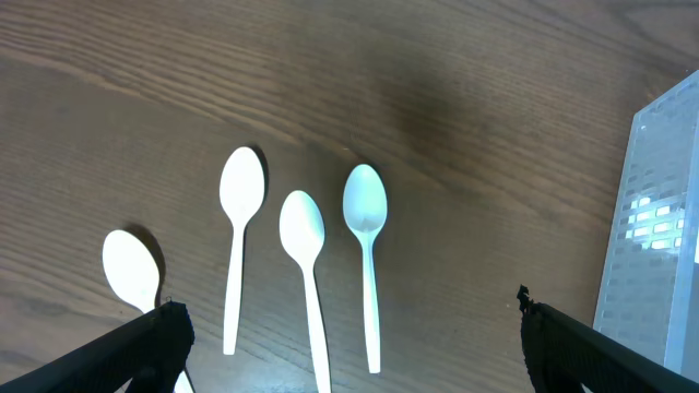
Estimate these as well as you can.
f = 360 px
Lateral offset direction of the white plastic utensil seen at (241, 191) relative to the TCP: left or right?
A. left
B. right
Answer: A
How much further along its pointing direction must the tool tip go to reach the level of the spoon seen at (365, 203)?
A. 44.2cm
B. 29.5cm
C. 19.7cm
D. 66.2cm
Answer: C
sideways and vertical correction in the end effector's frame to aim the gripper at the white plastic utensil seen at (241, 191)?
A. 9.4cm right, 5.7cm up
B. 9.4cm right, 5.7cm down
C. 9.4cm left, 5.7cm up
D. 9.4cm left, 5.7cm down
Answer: D
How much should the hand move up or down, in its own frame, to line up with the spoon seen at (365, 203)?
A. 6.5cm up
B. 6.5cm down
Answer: B
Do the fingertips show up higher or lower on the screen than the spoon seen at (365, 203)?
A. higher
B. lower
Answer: B
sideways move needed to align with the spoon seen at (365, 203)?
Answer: 1.1cm right
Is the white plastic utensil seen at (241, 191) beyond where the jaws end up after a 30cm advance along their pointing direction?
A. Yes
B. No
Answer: B
